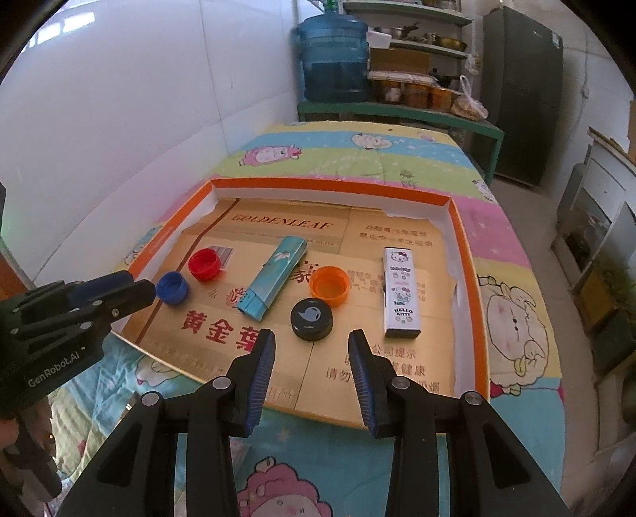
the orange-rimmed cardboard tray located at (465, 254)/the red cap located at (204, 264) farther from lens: the red cap
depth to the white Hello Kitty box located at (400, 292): 6.8 inches
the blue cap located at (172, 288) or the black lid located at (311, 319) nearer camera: the black lid
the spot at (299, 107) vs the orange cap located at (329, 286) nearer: the orange cap located at (329, 286)
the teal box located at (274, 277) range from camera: 7.5 inches
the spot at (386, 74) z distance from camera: 26.8 inches
